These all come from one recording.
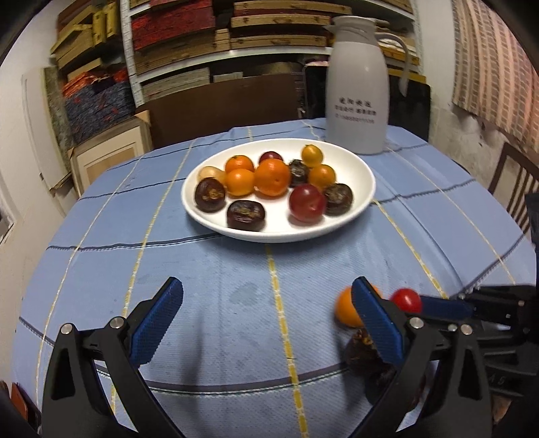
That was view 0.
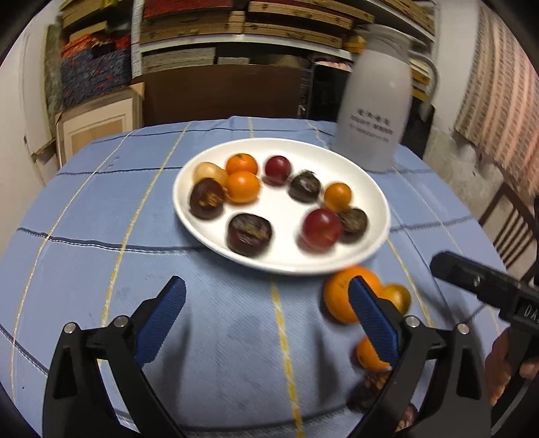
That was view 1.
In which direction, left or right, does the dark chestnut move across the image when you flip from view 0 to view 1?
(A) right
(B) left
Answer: A
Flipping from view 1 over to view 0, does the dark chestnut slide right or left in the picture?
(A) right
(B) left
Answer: B
